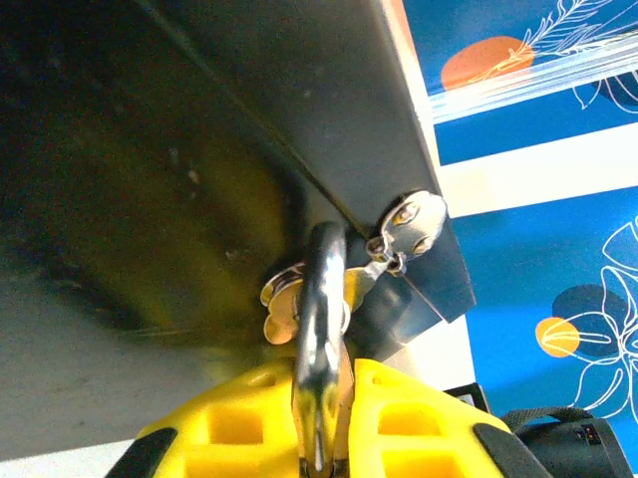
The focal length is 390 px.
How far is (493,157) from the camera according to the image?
0.732m

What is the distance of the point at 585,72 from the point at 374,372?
829 millimetres

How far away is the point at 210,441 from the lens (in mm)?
67

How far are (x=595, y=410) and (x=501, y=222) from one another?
1.041 feet

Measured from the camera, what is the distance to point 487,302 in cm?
66.4

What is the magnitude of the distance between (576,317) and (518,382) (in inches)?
5.41

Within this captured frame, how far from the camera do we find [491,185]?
719 mm

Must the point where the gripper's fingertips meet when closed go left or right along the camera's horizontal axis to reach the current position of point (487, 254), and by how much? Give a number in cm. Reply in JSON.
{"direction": "right", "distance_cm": 29.5}

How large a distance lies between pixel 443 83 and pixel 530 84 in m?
0.160

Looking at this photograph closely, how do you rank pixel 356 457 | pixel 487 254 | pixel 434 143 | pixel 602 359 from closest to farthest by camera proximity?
pixel 356 457
pixel 602 359
pixel 487 254
pixel 434 143

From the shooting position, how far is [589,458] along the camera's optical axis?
19.0 cm

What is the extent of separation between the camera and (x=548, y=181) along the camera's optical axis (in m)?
0.683

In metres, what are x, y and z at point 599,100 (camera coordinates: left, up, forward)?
(-0.498, 0.246, 0.689)

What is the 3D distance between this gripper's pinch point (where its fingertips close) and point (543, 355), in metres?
0.643

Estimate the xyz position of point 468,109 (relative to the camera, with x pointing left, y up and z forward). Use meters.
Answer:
(-0.293, 0.255, 0.768)

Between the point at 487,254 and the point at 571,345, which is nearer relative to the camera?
the point at 571,345

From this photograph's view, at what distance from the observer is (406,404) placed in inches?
2.78

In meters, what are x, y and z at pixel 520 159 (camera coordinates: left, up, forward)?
(-0.368, 0.144, 0.712)

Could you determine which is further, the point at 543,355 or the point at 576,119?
the point at 576,119

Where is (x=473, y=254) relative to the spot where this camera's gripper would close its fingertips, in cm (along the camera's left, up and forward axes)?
(-27.2, 0.6, 60.2)

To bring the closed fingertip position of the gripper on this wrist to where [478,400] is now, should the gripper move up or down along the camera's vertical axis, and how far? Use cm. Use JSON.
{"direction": "down", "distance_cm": 4.0}

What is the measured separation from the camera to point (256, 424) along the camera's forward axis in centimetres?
7.0

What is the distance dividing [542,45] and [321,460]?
2.629ft

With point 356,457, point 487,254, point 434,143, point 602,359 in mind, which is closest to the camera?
point 356,457

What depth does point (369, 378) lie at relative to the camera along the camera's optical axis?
0.081 m

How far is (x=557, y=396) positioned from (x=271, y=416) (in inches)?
26.48

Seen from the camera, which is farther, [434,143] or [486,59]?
[434,143]
